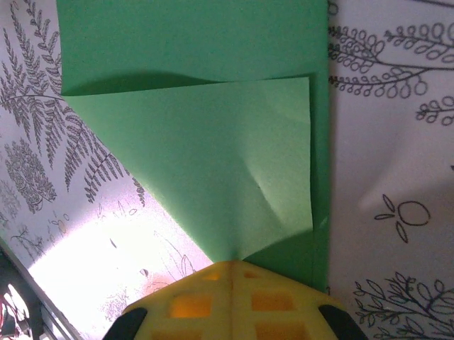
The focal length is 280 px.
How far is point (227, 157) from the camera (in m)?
0.079
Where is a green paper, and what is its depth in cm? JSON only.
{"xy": [220, 151], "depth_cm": 8.0}
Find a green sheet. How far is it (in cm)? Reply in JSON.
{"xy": [137, 45], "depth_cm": 8.7}
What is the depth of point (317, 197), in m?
0.069
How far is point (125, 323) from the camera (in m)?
0.058
